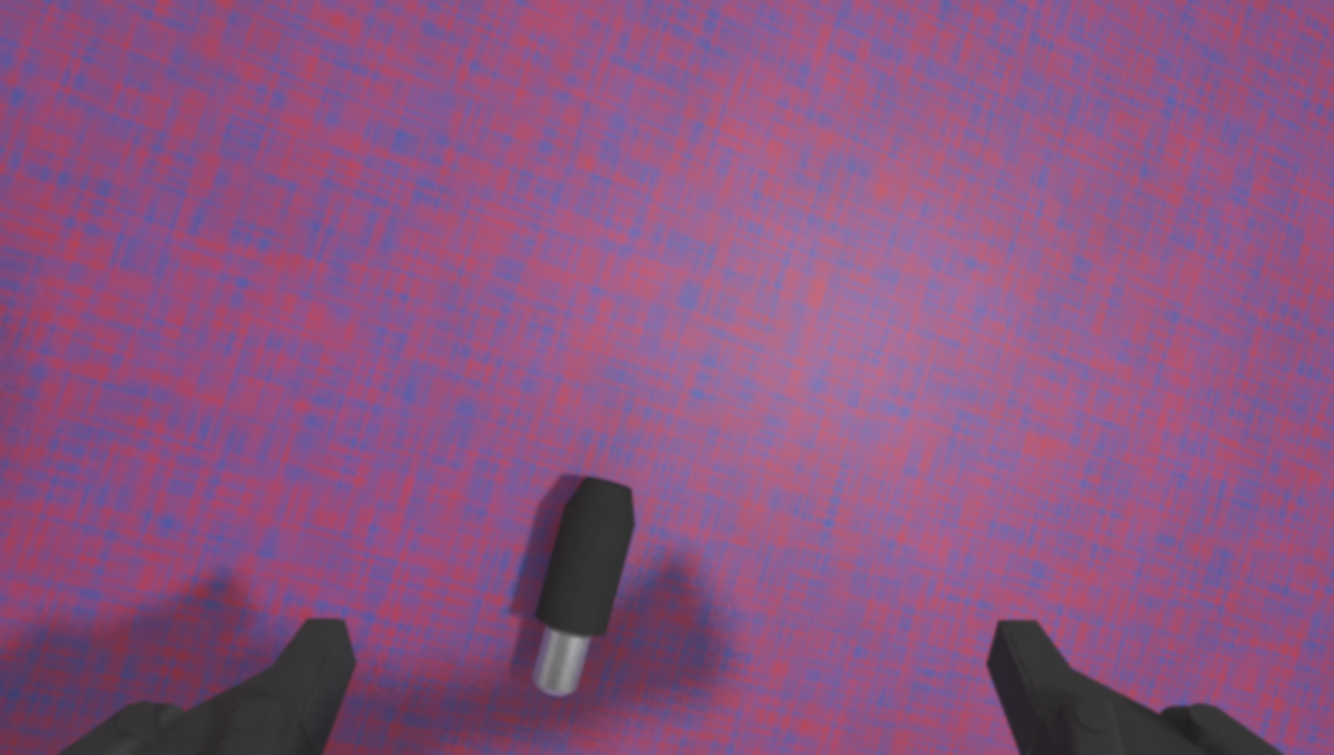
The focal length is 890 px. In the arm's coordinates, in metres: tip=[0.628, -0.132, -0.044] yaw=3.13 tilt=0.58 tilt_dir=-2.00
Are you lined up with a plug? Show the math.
Plug: pixel (582, 579)
Spot straight below the gripper: (616, 573)
Gap right in the image ≈ -0.007 m
Gap up in the image ≈ -0.001 m
Image right, in the arm's axes = (cos(yaw), sin(yaw)) = (cos(3.13), sin(3.13)) = (-1.000, 0.012)
Image up, in the arm's axes = (-sin(yaw), cos(yaw)) = (-0.012, -1.000)
Move = gap right * image right + gap up * image up = -0.007 * (-1.000, 0.012) + (-0.001) * (-0.012, -1.000) = (0.007, 0.001) m
New position = tip + move = (0.628, -0.132) + (0.007, 0.001) = (0.635, -0.131) m
Length of the move = sqrt(0.007^2 + 0.001^2) = 0.007 m
Lined up (within 0.02 m)? 0.007 < 0.02, so yes
